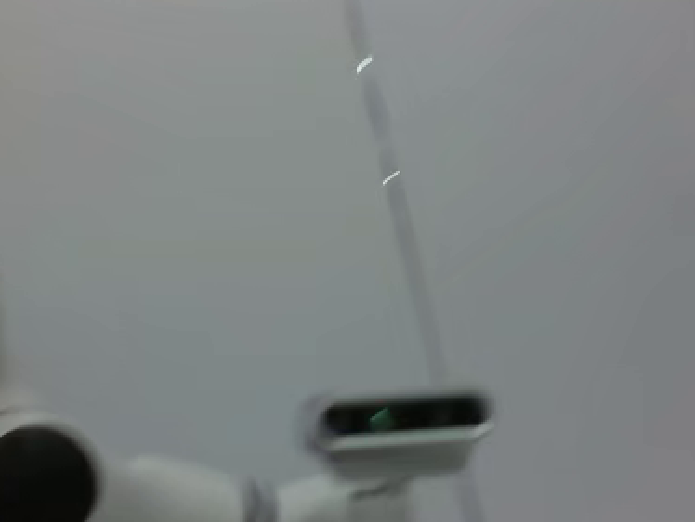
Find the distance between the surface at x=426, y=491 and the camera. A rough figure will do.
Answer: The camera is 88 cm from the surface at x=426, y=491.
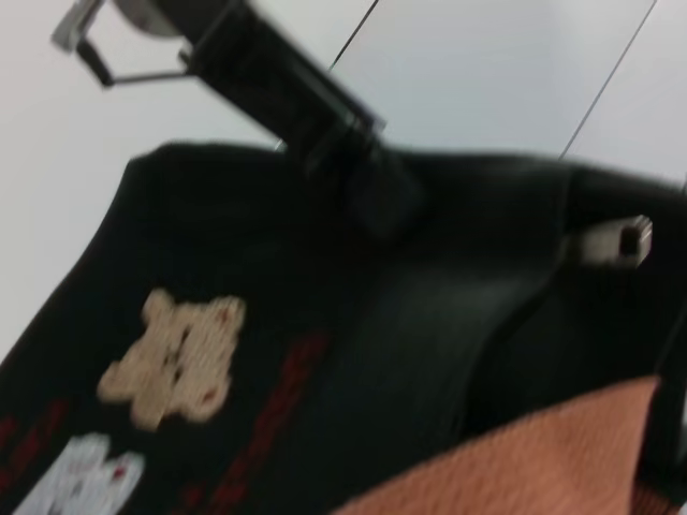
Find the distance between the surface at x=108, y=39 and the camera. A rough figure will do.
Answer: The camera is 70 cm from the surface at x=108, y=39.
